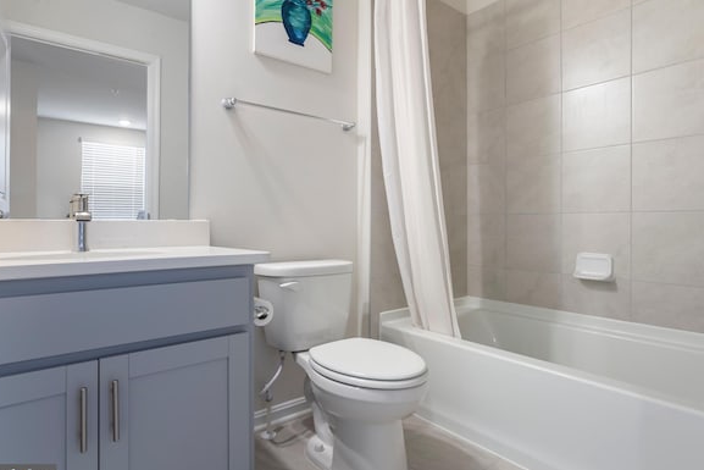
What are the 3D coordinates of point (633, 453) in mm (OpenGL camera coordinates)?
(889, -688, -1234)

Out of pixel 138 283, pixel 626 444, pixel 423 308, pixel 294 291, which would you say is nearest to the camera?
pixel 138 283

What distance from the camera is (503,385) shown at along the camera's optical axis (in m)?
1.58

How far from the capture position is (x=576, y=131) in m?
2.07

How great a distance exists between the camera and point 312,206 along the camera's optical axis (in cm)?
201

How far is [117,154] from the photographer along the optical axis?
1535 millimetres

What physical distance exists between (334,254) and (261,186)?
53cm

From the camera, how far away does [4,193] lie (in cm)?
134

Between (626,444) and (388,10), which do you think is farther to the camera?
(388,10)

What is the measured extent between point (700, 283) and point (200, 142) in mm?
2216

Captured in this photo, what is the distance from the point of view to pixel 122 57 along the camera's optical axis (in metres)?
1.53

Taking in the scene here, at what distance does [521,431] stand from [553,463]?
0.46 feet

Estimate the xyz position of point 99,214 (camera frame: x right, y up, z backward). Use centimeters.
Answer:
(-92, 8, -148)

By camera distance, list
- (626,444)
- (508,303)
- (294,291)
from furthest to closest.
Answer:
1. (508,303)
2. (294,291)
3. (626,444)

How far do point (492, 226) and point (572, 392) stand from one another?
1.26m

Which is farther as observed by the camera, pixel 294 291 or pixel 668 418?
pixel 294 291

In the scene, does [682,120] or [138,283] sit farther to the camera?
[682,120]

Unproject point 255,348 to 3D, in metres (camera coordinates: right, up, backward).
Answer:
(-0.44, -0.52, -1.85)

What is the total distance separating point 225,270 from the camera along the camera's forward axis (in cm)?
116

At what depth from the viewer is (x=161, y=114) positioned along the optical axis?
162 cm

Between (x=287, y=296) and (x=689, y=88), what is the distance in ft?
6.41

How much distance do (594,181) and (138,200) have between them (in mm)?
2119

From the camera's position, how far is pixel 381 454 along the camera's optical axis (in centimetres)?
138
